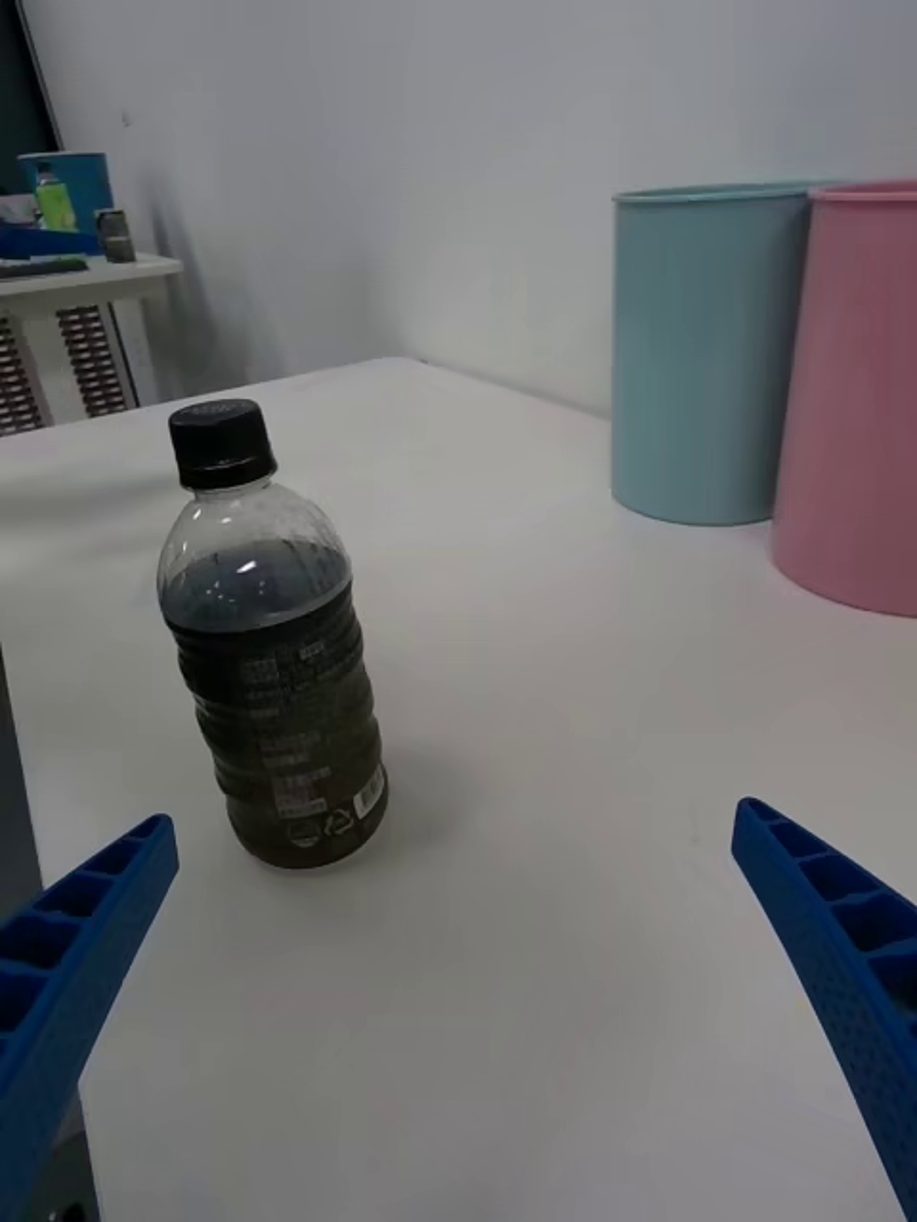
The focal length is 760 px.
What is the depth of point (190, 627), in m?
0.250
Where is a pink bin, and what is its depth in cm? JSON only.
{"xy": [849, 461], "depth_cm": 41.9}
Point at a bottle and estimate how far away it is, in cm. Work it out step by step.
Location: (258, 608)
Edges: (177, 648), (356, 618)
Size in the image = sqrt((356 - 177)**2 + (648 - 618)**2) = 181 px
Actual size ~ 6.4 cm
Depth = focal length * actual size / size in the image = 760 * 6.4 / 181 = 26.9 cm
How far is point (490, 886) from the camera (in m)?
0.296
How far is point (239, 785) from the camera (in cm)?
28.9
